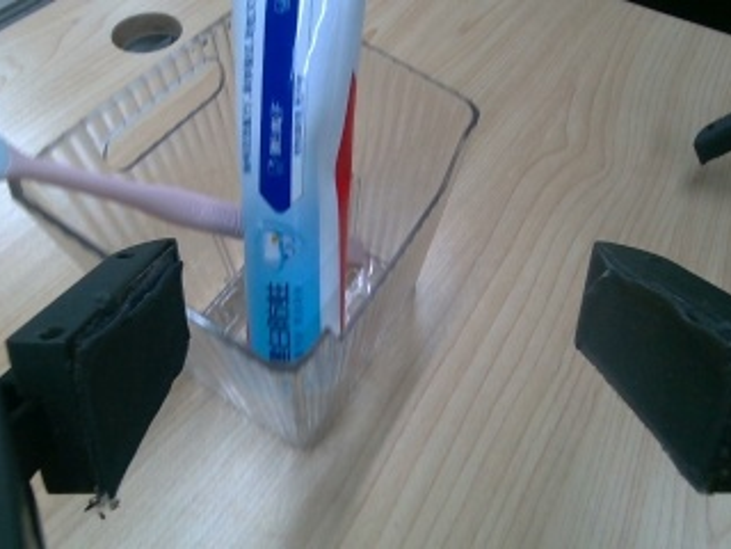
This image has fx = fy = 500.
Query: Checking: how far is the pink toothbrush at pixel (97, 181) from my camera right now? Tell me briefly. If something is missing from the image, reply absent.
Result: Maybe 138 millimetres.
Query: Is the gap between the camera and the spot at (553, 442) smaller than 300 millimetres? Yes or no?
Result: yes
